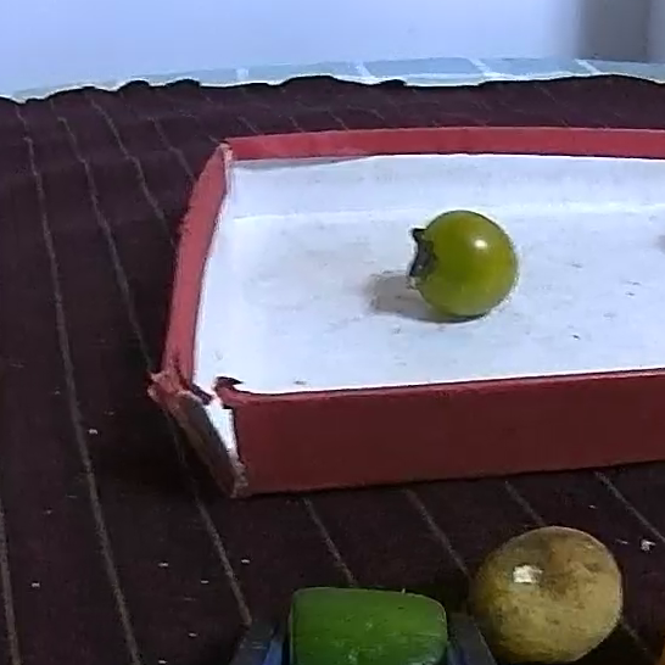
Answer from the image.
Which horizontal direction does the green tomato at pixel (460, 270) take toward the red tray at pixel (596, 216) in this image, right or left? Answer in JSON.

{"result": "right"}

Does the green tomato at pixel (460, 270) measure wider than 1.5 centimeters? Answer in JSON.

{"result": true}

